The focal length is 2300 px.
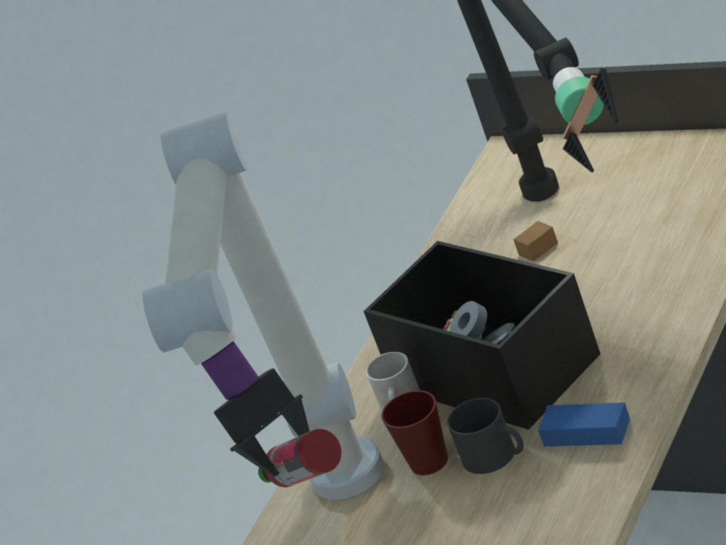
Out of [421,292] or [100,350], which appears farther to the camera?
[100,350]

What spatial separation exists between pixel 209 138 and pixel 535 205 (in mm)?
1075

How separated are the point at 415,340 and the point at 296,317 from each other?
0.999 ft

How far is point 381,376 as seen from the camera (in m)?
3.81

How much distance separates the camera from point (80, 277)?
6.37 m

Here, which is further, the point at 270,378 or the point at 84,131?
the point at 84,131

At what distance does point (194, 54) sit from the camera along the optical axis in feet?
23.79

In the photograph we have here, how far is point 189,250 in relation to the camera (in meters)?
3.23

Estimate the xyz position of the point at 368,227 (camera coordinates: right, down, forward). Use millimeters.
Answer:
(14, -120, 6109)

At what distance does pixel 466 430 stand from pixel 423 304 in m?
0.30

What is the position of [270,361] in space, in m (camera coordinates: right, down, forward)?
(-0.232, 0.223, 5.750)

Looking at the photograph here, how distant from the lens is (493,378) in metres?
3.67

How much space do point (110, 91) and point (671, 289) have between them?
11.983ft

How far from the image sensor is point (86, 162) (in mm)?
6904

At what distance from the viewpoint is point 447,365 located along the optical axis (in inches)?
147.05

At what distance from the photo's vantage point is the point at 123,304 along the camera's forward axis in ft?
20.30

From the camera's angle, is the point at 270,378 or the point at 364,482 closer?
the point at 270,378
